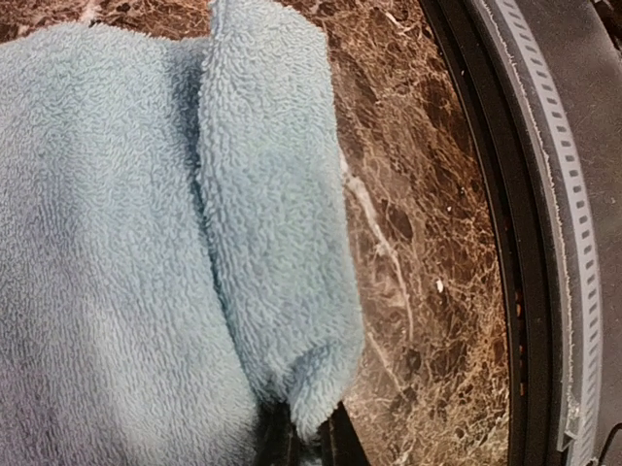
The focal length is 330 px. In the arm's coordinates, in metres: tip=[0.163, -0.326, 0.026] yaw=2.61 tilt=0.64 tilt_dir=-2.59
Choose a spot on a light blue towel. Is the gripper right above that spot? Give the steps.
Light blue towel: pixel (173, 217)
Going straight down, the gripper lands at: (295, 394)
Error right in the picture ≈ -0.039 m
Error up in the picture ≈ 0.056 m
Picture right, in the arm's axes = (cos(yaw), sin(yaw)) = (cos(2.61), sin(2.61)) = (-0.862, 0.507)
Picture up, in the arm's axes = (-sin(yaw), cos(yaw)) = (-0.507, -0.862)
Move = error right * picture right + error up * picture up = -0.039 * (-0.862, 0.507) + 0.056 * (-0.507, -0.862) = (0.005, -0.068) m
New position = tip + move = (0.163, -0.326) + (0.005, -0.068) = (0.168, -0.394) m
Length of the move = sqrt(0.005^2 + (-0.068)^2) = 0.068 m
Lined up (within 0.02 m)? 0.068 >= 0.02, so no
